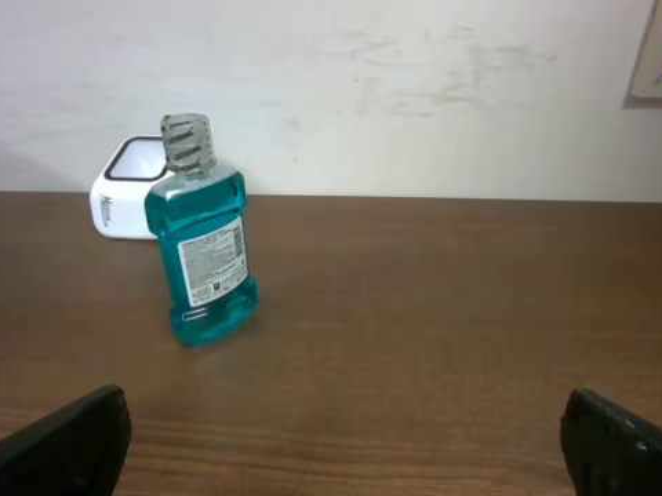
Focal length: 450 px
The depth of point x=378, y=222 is 55.9 cm.
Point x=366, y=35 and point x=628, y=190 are 41.4 cm apart.
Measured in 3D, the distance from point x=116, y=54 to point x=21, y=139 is 19.7 cm.
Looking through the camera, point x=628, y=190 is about 60.2 cm away.
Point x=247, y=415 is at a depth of 30.6 cm.
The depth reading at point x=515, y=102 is 55.4 cm.
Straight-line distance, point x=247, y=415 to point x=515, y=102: 48.3 cm.
